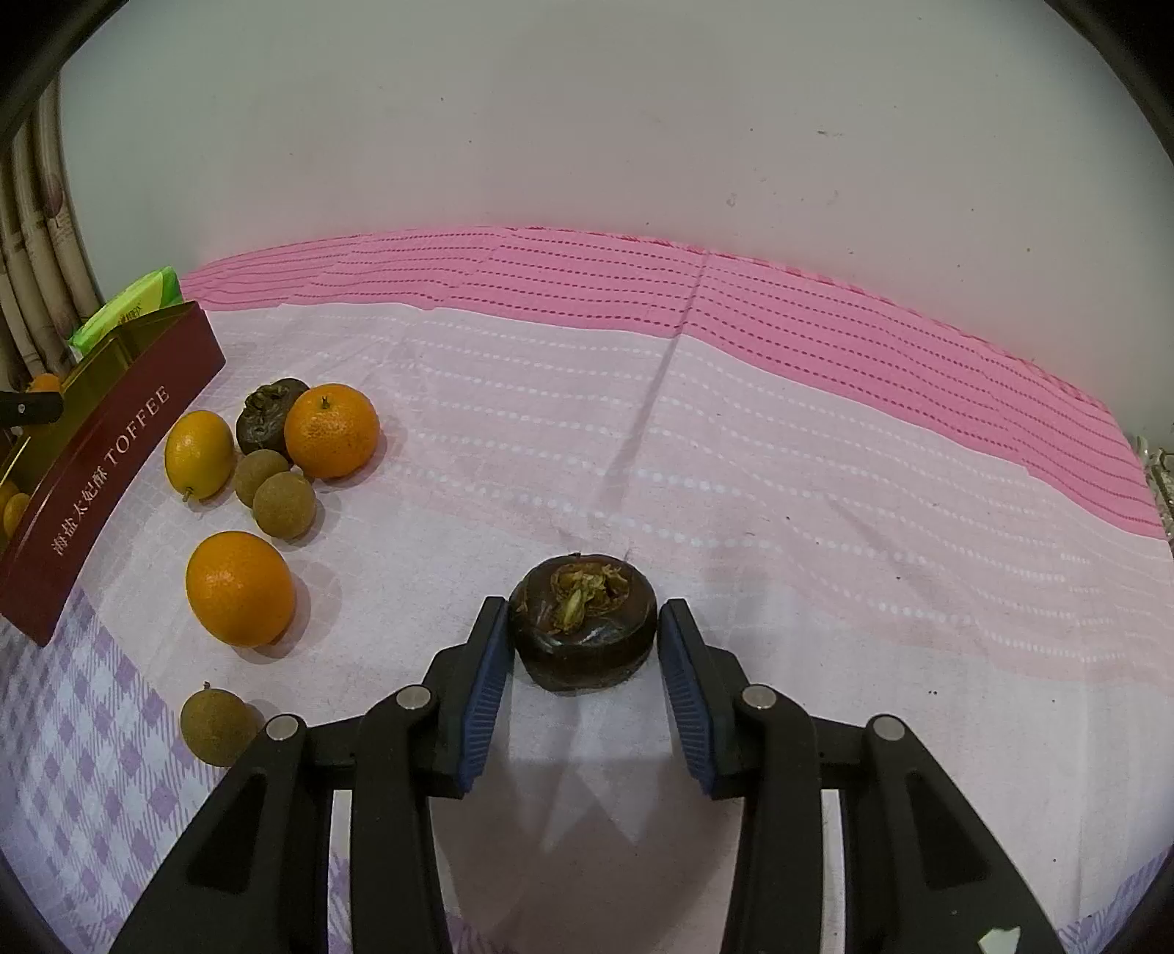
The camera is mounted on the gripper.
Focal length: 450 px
1. Turned upside down by a half turn, would the image show the small orange fruit @ (238, 581) in its right half?
yes
2. If some code reports x(the small orange fruit @ (238, 581)) > x(the dark brown fruit @ (580, 614)) for this photo, which way across the image, right or left, does its x-axis run?
left
